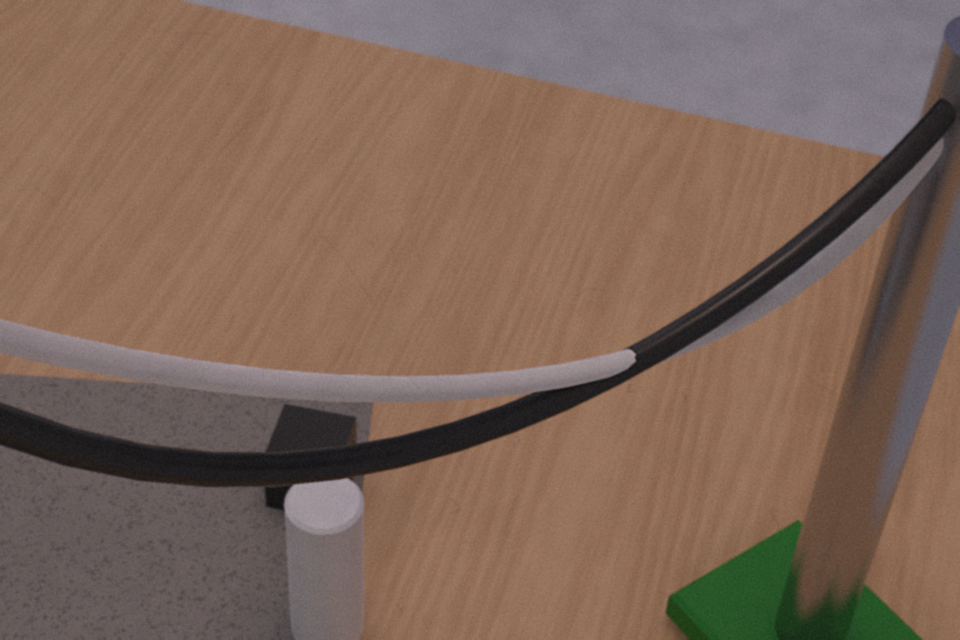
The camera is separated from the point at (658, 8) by 207.8 centimetres.
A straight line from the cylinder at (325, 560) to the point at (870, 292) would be 20.5 centimetres long.
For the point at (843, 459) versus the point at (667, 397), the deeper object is the point at (667, 397).
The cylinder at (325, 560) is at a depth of 57.6 centimetres.
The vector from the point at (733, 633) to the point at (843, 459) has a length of 10.6 centimetres.
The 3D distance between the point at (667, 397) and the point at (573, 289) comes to 7.5 centimetres.
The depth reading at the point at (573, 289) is 76.3 centimetres.
